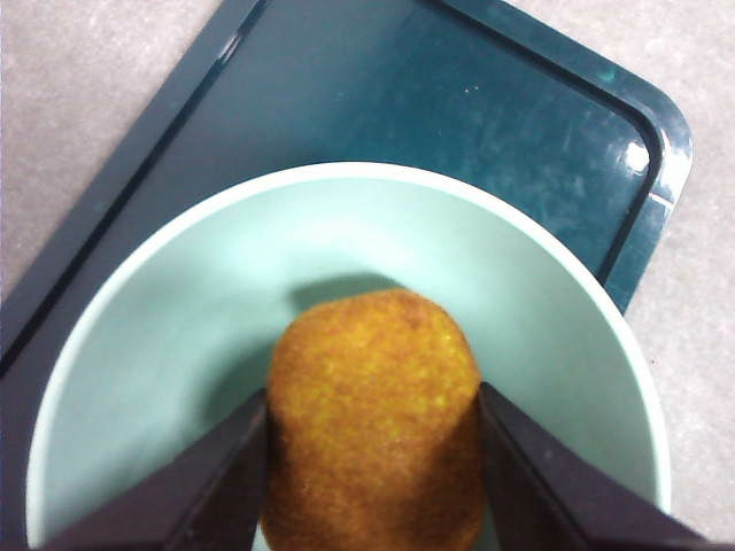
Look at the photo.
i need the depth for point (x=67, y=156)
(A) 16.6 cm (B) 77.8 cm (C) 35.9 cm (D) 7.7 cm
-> A
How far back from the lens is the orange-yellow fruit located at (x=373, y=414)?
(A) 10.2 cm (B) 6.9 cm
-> A
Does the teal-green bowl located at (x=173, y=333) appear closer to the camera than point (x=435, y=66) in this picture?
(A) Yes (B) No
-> A
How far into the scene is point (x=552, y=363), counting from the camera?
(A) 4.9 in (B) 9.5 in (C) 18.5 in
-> A
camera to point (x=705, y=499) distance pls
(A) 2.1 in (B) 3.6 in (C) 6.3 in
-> C
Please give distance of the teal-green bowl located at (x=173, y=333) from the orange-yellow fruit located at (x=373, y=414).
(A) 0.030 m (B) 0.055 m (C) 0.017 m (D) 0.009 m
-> B
